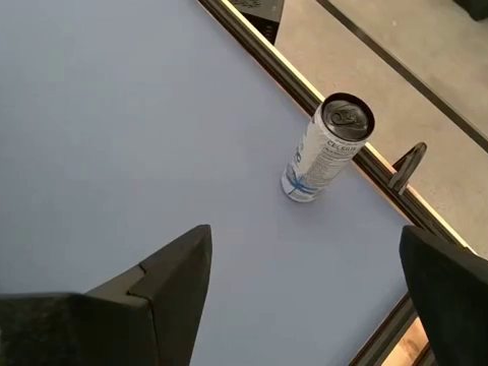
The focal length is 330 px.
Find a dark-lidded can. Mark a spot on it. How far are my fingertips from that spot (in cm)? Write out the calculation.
Where the fingertips would meet: at (311, 240), depth ≈ 10.9 cm
Dark-lidded can: at (342, 123), depth ≈ 30.5 cm
Ahead = object depth − fingertip depth = 30.5 − 10.9 = 19.6 cm
Right of the fingertips ≈ 4.7 cm
Down from the fingertips ≈ -7.5 cm
Straight-line distance = √(ahead² + right² + down²) = √(19.6² + 4.7² + (-7.5)²) = 21.5 cm
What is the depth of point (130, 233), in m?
0.37
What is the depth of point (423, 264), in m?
0.09
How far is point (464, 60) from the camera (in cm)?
198.8
